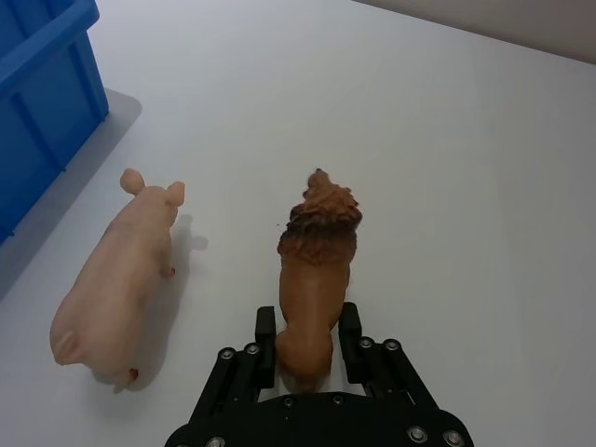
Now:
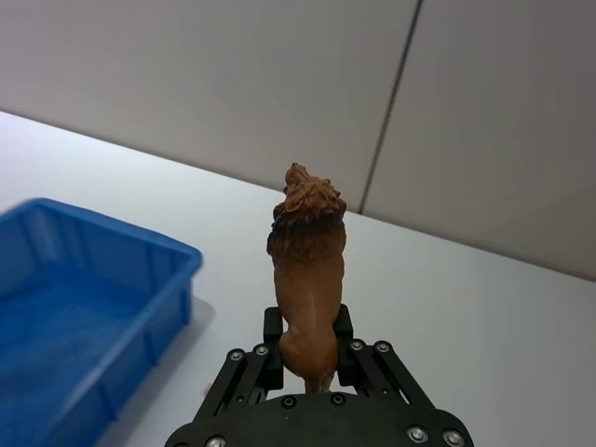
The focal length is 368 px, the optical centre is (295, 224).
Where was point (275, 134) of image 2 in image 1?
out of view
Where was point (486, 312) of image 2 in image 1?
[486, 101]
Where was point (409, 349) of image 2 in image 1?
[396, 142]
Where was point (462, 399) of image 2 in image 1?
[458, 191]
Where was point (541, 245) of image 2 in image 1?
[557, 21]
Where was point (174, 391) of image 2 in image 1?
[93, 200]
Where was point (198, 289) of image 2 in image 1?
[116, 82]
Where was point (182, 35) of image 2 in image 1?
out of view
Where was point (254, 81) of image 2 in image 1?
out of view
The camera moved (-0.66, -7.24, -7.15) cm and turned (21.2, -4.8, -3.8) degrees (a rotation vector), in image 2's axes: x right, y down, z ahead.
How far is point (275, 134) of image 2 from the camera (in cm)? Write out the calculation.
In image 1: out of view, so can't triangulate
Depth by eye ≈ 51.3 cm
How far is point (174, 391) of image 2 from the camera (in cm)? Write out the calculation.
In image 1: (93, 200)
Lens distortion: small
Corrected for the turn = (93, 200) rotated by (-21.2, 4.8, 3.8) degrees = (122, 325)
Shift in y = 325 - 391 = -66 px
Pixels from centre = 325 - 224 = 101 px
Depth = (focal length · move down - pixels from centre · move ahead) / shift = (368 · (-7.24) - 101 · (-7.15)) / (-66) = (-2664.32 - (-722.15)) / (-66) = -1942.17 / (-66) = 29.4 cm
